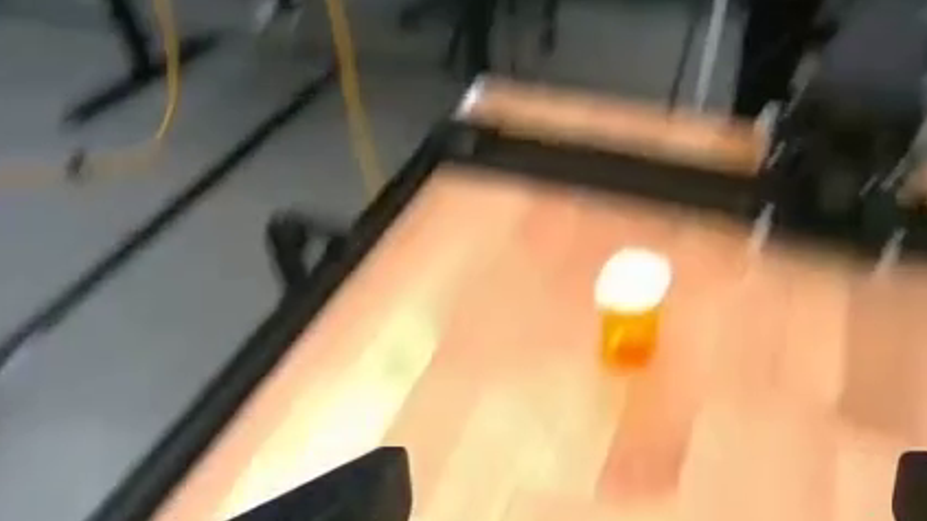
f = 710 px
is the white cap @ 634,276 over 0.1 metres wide no
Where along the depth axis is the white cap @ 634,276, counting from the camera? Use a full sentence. From the lens, the white cap @ 634,276 is about 478 millimetres away.
